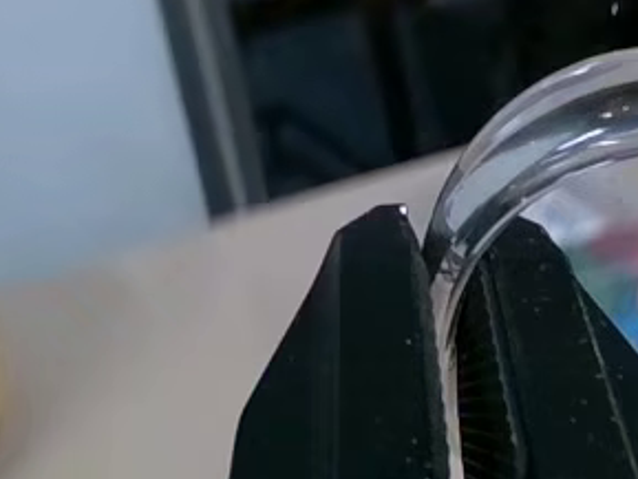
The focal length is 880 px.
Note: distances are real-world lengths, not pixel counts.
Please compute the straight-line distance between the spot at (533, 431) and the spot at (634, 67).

Around 3.5 cm.

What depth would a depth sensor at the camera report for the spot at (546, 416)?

Around 6.5 cm.

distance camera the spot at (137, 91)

Around 67.5 cm.

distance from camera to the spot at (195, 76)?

Around 68.4 cm.

